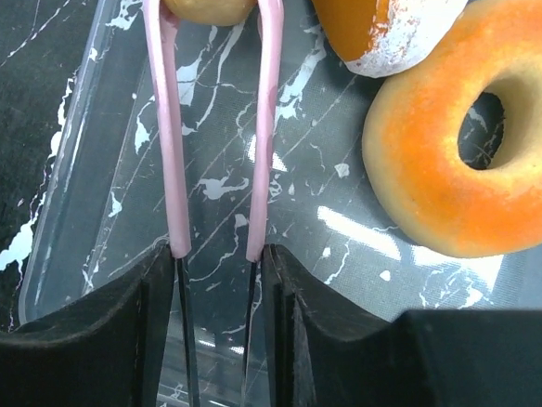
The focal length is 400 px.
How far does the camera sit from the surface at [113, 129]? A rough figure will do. about 178 mm
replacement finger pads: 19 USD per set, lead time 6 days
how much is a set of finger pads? 19 USD
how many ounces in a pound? 16 ounces
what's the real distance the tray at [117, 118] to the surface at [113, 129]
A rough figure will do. about 5 mm
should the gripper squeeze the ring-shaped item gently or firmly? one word Gently
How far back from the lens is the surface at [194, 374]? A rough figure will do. about 177 mm
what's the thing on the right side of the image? a ring-shaped bread or bagel
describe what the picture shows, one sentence A black gripper with pink-tipped fingers holds a round tan item at the top edge, over a clear tray on a dark marbled surface, with a golden ring-shaped item and an orange and white item nearby.
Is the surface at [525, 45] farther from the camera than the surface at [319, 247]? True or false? false
